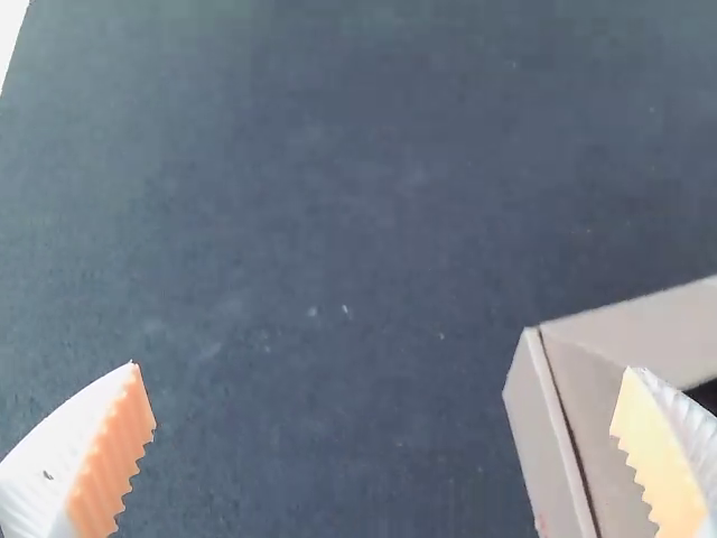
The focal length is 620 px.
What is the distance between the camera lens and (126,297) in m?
0.394

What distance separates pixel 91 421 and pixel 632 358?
0.232m

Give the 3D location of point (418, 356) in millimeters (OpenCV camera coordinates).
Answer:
(19, 46, 367)

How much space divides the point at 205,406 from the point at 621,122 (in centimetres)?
37.2

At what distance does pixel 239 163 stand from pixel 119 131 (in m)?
0.129

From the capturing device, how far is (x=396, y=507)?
325 mm

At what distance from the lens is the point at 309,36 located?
51.0 cm

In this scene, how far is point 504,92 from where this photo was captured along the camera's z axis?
46.5 cm

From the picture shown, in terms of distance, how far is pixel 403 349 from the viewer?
0.370 meters

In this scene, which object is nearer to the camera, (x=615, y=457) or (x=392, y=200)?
(x=615, y=457)

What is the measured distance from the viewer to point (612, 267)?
38.9cm

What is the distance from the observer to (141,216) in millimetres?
426

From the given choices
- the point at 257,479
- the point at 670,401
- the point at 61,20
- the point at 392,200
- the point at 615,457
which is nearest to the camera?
the point at 670,401

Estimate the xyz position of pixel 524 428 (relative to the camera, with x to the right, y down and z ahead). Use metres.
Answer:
(0.072, 0.077, 0.308)

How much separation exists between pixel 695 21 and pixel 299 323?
1.653 ft

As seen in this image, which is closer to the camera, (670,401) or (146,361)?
(670,401)

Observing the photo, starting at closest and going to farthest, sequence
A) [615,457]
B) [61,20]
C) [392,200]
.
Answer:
[615,457]
[392,200]
[61,20]

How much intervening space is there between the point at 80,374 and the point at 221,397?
4.26 inches

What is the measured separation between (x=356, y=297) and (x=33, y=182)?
1.038ft

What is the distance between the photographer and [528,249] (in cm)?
39.8

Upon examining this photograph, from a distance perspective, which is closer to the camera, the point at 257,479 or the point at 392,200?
the point at 257,479

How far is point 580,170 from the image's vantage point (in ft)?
1.400

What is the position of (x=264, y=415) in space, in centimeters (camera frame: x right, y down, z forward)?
(-7.2, 8.0, 35.3)
